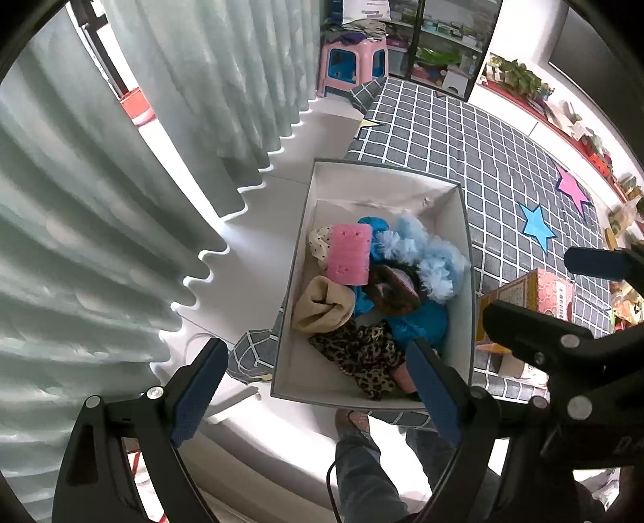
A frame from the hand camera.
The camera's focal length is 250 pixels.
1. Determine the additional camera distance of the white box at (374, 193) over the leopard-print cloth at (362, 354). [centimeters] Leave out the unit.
7.4
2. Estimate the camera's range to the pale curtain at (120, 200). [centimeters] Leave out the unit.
43.2
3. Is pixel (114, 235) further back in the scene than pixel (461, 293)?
yep
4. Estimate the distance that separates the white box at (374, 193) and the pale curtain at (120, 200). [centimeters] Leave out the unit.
55.9
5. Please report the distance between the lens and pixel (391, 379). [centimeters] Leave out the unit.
26.0
